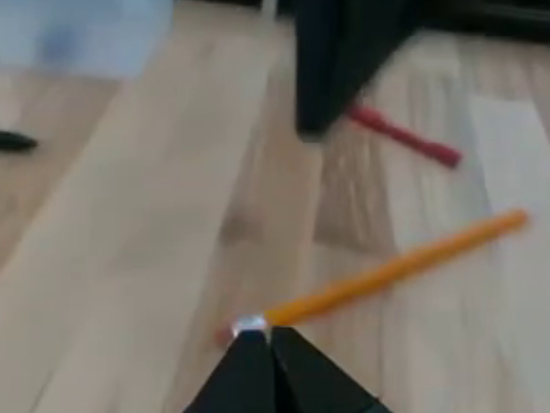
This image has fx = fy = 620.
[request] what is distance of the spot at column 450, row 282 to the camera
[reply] 28.8 centimeters
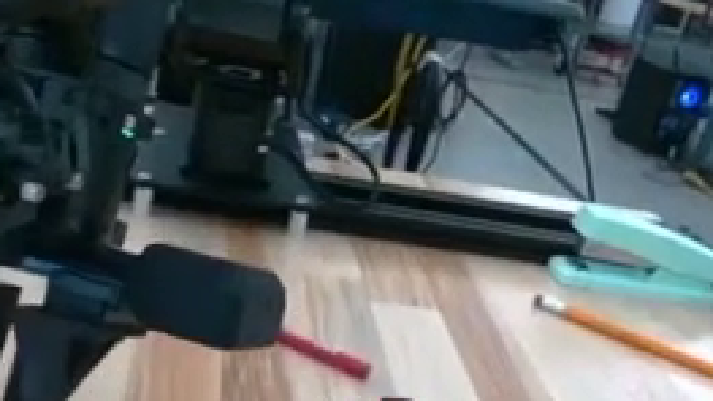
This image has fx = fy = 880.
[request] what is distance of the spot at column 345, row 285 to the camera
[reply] 54.8 centimeters
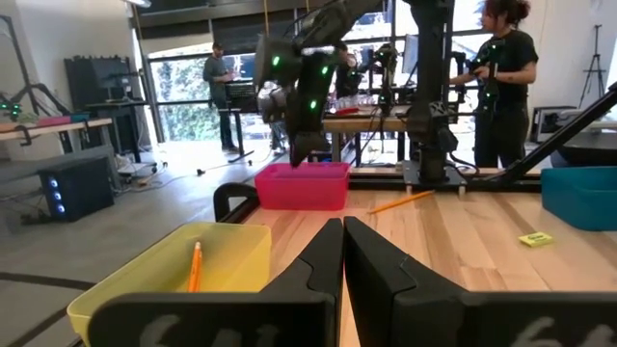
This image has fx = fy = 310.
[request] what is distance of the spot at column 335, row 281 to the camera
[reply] 6.2 centimeters
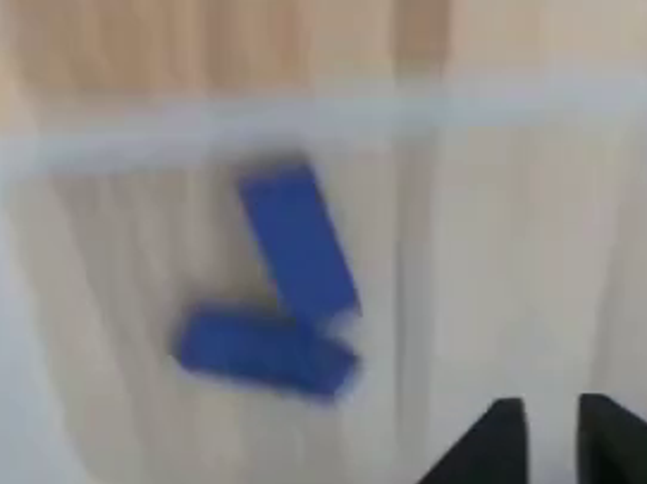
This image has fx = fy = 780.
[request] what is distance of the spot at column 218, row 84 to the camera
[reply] 18.7 centimeters
